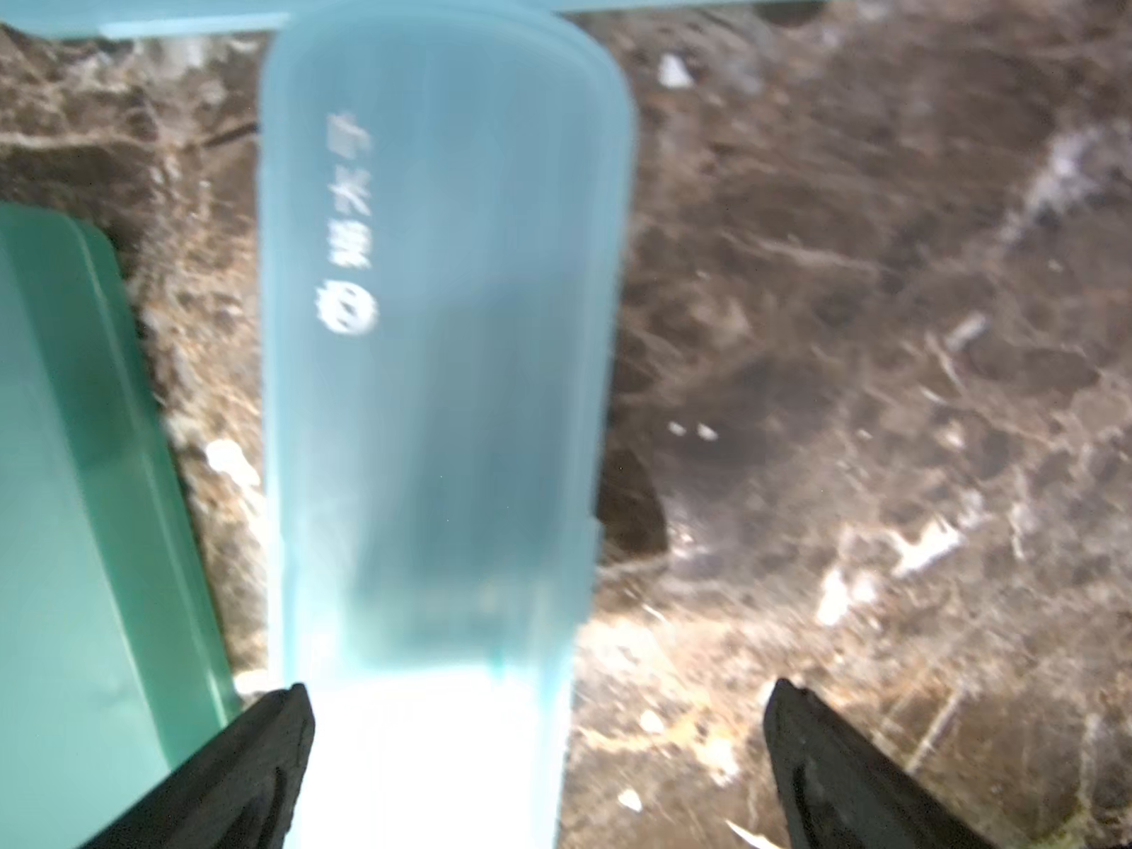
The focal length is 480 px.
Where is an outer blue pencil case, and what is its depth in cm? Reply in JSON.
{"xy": [447, 122], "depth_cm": 10.9}
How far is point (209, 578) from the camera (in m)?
0.13
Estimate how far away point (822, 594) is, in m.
0.14
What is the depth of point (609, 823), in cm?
14.9
